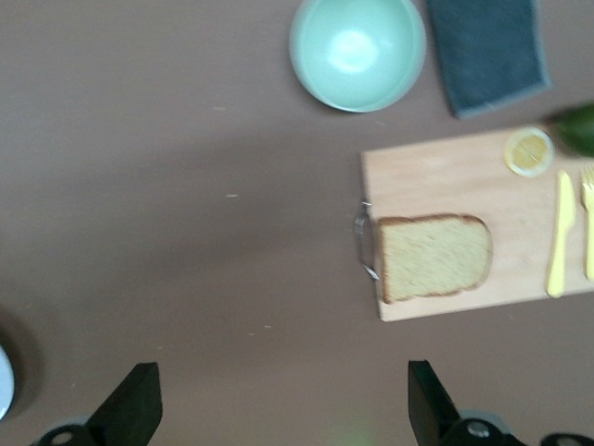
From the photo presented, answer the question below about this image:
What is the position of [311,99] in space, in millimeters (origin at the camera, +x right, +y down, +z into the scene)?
(17, -148, 503)

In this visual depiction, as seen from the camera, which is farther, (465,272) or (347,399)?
(347,399)

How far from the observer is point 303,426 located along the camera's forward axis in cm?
65.7

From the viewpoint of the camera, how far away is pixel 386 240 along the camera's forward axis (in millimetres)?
535

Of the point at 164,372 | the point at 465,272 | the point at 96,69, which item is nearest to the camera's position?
the point at 96,69

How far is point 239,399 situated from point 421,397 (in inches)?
22.39

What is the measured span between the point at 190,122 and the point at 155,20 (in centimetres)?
11.8

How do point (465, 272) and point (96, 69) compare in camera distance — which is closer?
point (96, 69)

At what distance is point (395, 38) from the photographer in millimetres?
453

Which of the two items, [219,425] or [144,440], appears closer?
[144,440]

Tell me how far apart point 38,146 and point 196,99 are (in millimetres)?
204

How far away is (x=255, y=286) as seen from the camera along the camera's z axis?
0.58 meters

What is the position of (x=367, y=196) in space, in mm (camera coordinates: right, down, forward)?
(90, -33, 532)

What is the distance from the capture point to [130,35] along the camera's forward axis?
1.576ft

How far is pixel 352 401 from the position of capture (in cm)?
64.1

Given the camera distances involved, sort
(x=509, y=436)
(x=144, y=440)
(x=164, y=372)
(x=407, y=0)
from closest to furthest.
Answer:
1. (x=509, y=436)
2. (x=144, y=440)
3. (x=407, y=0)
4. (x=164, y=372)

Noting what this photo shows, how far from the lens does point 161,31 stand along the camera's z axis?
479 mm

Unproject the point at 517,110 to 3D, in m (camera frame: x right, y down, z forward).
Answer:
(0.272, -0.139, 0.505)

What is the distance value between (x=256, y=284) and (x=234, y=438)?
0.886ft

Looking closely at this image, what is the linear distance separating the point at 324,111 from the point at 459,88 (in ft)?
0.54

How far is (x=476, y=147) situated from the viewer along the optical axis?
510 millimetres

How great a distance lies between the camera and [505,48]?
0.48m

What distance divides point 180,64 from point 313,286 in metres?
0.33
